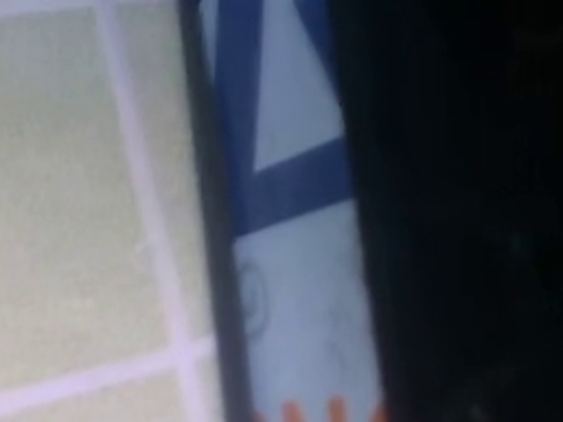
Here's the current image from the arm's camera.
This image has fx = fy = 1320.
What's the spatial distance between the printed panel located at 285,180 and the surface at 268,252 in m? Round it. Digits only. 0.01
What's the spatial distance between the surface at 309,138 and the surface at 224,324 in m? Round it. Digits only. 0.03
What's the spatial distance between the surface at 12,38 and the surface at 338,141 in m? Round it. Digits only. 0.05
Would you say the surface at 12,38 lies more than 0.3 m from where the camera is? Nope.
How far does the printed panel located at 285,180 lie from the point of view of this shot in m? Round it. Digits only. 0.16
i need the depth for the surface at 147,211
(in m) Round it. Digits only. 0.17
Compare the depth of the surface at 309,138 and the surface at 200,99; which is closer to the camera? surface at 309,138
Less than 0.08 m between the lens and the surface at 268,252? Nope.
